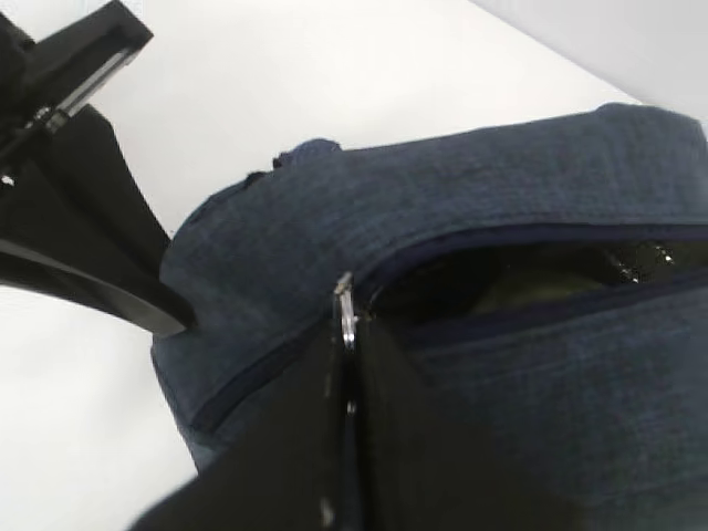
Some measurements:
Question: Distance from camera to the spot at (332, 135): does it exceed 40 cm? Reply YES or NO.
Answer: YES

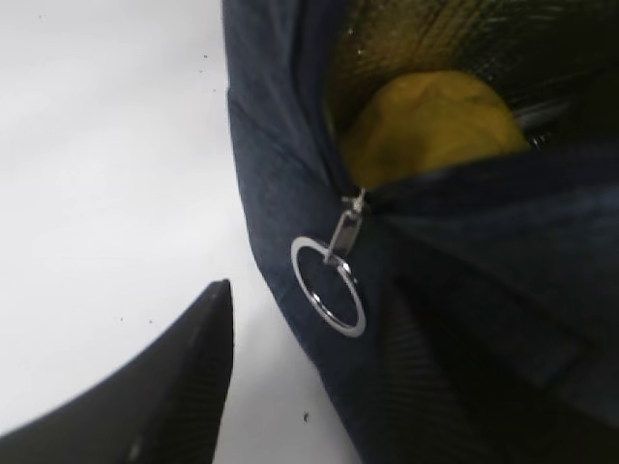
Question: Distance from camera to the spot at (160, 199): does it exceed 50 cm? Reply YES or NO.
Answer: NO

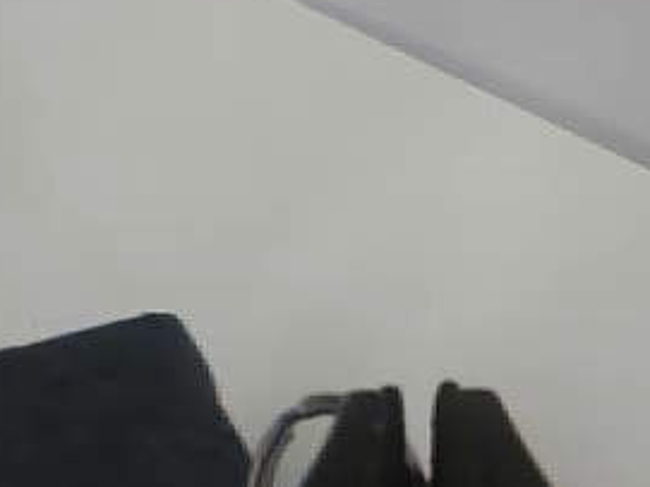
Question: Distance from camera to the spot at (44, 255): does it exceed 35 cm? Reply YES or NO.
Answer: YES

